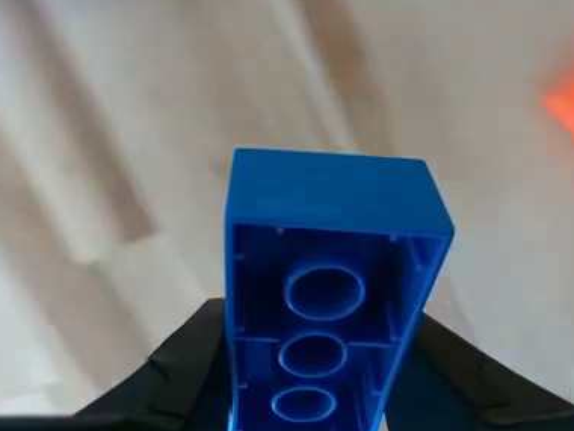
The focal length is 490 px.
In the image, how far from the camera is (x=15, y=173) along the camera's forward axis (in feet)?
0.684

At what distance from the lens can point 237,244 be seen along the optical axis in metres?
0.069

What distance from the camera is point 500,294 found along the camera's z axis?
0.195 meters

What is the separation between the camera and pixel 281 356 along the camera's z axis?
8.0 centimetres

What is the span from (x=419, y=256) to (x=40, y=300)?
0.678 ft

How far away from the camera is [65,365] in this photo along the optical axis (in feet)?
0.755

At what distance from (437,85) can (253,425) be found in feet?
0.445

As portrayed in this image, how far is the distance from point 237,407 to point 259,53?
13.4 cm

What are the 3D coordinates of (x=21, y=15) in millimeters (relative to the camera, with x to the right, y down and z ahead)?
(-105, -79, 191)

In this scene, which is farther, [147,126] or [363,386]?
[147,126]

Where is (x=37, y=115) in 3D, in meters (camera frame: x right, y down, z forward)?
(-0.105, -0.042, 0.201)

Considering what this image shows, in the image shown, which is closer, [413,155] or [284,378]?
[284,378]

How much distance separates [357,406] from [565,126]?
5.24 inches

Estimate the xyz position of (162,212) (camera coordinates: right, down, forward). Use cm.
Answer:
(-5.3, -0.1, 20.4)

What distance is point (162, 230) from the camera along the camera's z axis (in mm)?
206

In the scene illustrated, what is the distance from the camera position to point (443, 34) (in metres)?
0.175

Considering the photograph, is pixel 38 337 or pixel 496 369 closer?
pixel 496 369

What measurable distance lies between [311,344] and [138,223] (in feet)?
0.460

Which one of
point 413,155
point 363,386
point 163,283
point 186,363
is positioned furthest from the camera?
point 163,283

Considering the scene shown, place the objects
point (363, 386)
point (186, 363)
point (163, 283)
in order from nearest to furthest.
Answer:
point (186, 363), point (363, 386), point (163, 283)

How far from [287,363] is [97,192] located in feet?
0.499

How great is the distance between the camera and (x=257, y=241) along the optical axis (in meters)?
0.070

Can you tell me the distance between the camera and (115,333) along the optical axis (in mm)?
222
